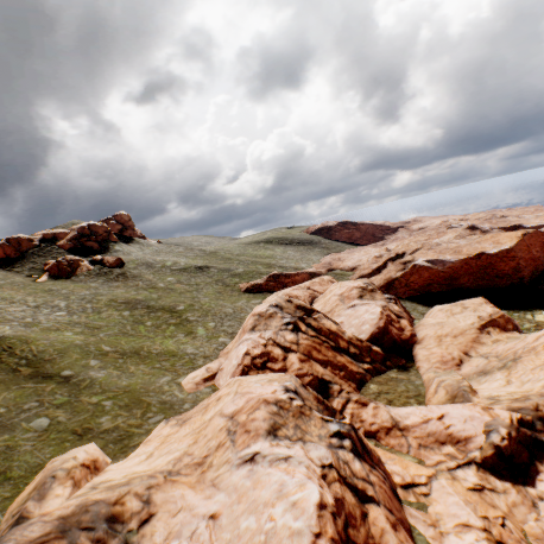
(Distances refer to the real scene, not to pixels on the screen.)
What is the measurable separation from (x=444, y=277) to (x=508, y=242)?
41.6ft

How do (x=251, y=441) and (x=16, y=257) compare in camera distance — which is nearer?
(x=251, y=441)

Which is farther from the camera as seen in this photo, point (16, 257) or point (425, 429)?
point (16, 257)

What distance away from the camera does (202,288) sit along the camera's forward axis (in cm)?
6400

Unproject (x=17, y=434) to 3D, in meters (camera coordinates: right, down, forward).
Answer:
(-17.40, 11.02, 25.94)

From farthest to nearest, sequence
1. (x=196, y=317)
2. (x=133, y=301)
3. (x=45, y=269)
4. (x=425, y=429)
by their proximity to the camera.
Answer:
1. (x=45, y=269)
2. (x=133, y=301)
3. (x=196, y=317)
4. (x=425, y=429)

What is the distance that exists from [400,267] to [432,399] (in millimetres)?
34925

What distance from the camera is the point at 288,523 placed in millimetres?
15016

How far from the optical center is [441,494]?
77.1 ft

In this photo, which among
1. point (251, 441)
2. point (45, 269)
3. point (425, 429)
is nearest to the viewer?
point (251, 441)

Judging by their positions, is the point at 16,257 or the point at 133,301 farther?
the point at 16,257

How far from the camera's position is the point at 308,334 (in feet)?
119

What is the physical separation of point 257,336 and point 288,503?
779 inches

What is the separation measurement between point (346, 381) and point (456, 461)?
10480 millimetres

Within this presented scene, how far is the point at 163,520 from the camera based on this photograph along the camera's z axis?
18.0 m

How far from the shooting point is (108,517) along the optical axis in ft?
58.0

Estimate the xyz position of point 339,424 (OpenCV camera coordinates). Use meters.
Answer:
(3.65, 8.40, 21.81)

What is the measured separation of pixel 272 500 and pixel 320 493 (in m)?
2.02

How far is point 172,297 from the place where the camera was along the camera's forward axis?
57194 millimetres

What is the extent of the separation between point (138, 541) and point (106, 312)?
37295 mm

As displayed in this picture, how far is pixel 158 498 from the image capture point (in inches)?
752

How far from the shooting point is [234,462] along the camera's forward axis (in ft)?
64.2

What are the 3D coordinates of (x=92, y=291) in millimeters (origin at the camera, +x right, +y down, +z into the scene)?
(-27771, 2996, 57631)
